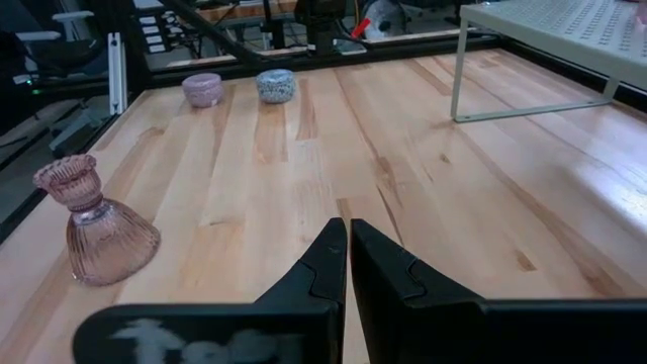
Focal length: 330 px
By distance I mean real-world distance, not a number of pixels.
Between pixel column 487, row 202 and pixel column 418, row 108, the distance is 21.0 cm.
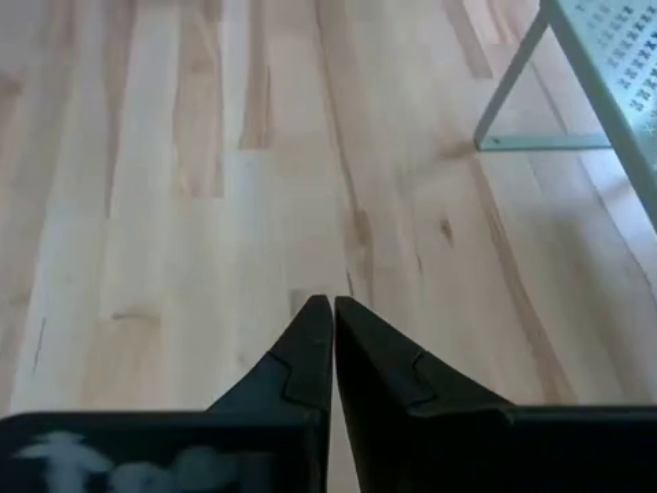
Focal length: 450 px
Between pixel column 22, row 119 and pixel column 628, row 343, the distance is 50.5 cm.
